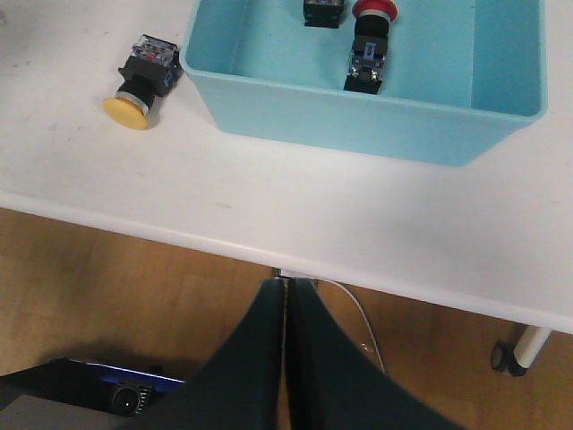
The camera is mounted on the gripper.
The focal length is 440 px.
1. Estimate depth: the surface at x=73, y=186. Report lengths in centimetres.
The estimated depth of the surface at x=73, y=186 from the camera is 37.4cm.
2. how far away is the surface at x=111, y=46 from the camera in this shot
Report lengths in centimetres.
In camera coordinates, the surface at x=111, y=46 has a depth of 41.8cm.
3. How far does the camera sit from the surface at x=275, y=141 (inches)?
From the lens, the surface at x=275, y=141 is about 15.3in away.
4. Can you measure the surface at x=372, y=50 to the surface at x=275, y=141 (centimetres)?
Measured point to point, the surface at x=372, y=50 and the surface at x=275, y=141 are 11.0cm apart.
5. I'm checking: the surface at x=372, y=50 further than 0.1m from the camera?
yes
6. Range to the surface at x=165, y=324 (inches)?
The estimated depth of the surface at x=165, y=324 from the camera is 44.2in.
